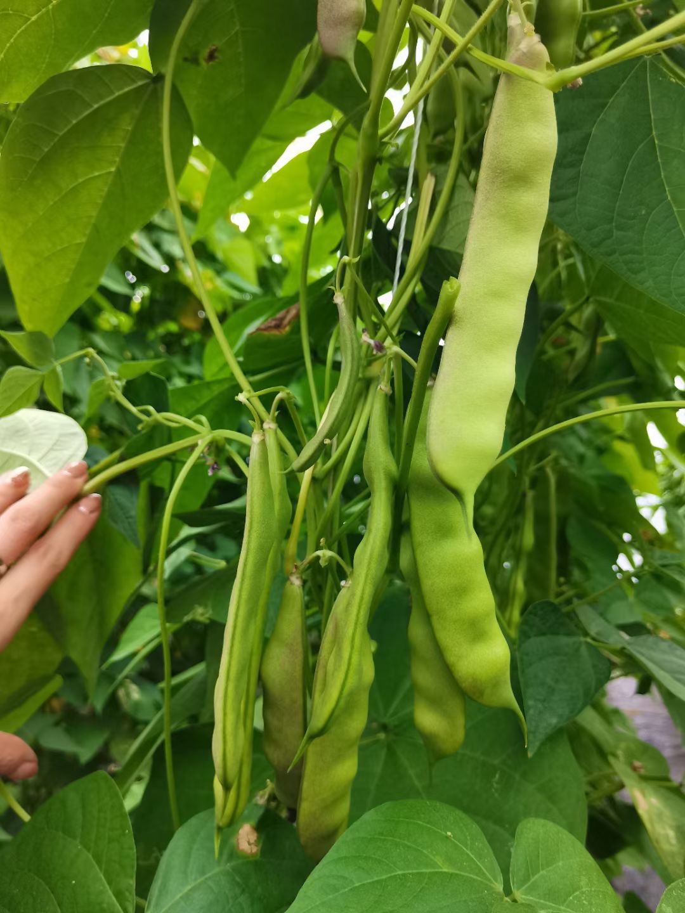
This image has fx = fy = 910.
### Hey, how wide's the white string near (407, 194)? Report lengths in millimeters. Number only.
2

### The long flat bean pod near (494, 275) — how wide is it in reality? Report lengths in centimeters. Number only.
2.9

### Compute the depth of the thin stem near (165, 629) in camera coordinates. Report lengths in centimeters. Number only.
49.5

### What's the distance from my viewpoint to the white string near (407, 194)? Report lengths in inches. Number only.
18.0

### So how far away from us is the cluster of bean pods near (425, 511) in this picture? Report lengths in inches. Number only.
16.2

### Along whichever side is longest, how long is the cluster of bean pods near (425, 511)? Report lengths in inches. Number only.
14.6

